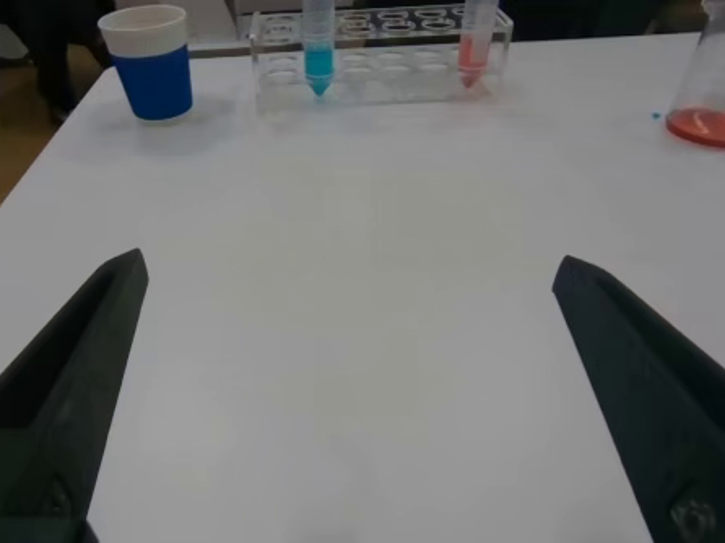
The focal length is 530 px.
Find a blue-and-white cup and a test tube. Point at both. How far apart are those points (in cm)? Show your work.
Blue-and-white cup: at (153, 96), depth ≈ 48.2 cm
Test tube: at (470, 49), depth ≈ 48.8 cm
Difference across the image ≈ 29.8 cm
Depth difference = 48.8 - 48.2 = 0.6 cm
Distance = sqrt(difference across the image^2 + depth difference^2) = sqrt(29.8^2 + 0.6^2) = 29.8 cm
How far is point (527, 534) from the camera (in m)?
0.21
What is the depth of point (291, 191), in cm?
41.2
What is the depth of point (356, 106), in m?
0.52
